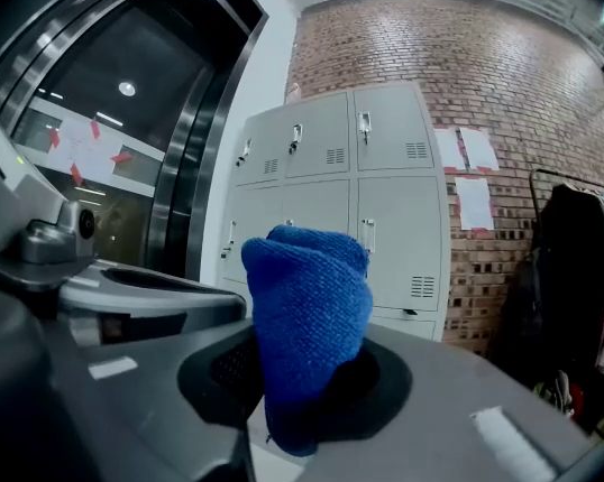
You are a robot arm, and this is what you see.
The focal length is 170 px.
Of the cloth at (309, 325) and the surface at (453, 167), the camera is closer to the cloth at (309, 325).
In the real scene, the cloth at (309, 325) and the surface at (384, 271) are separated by 0.501 meters, point to point.
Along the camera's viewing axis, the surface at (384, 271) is 0.487 meters out.
